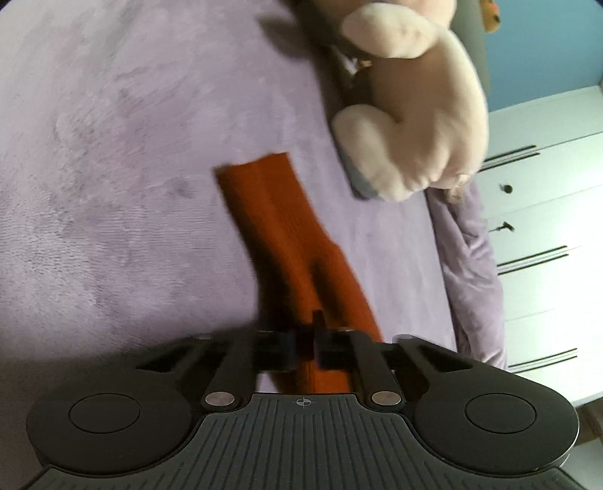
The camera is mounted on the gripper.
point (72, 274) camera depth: 6.7cm
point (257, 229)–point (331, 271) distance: 5.5cm
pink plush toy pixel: (421, 112)
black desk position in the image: Not found
